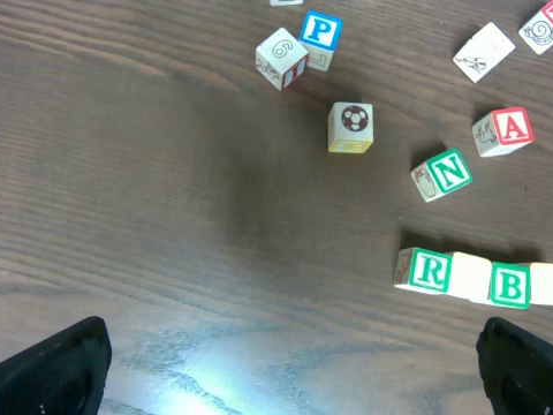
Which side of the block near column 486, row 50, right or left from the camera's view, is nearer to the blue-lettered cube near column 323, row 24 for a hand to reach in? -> Left.
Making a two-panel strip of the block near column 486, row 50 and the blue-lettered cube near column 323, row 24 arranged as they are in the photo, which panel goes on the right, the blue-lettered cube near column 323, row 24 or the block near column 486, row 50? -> The block.
